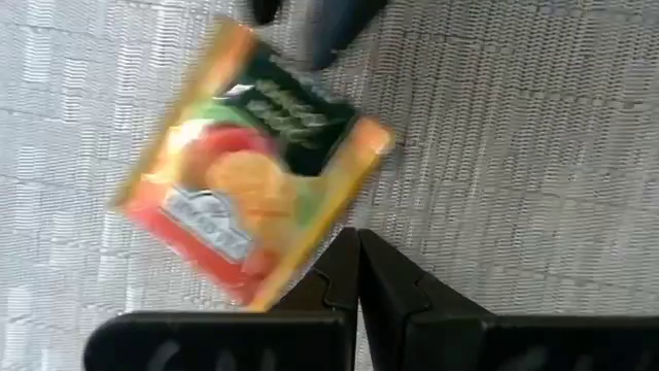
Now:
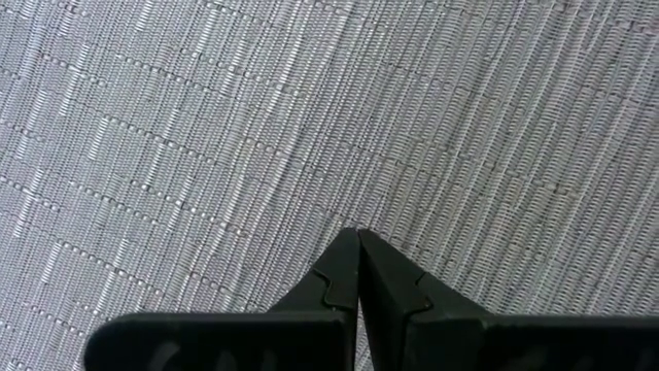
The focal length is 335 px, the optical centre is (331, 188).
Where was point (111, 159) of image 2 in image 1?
out of view
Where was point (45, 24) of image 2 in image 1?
out of view
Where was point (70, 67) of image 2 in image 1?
out of view
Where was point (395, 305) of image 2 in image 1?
on the gripper
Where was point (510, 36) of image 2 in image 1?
out of view
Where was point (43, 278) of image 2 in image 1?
out of view
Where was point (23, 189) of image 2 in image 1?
out of view
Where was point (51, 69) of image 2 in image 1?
out of view
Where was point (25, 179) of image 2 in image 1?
out of view
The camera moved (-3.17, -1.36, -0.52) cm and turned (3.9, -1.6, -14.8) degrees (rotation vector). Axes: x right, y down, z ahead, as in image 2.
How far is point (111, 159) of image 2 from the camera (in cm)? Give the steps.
In image 1: out of view, so can't triangulate
Estimated depth: about 13.2 cm
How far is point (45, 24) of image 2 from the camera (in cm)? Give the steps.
In image 1: out of view, so can't triangulate
Estimated depth: about 13.8 cm
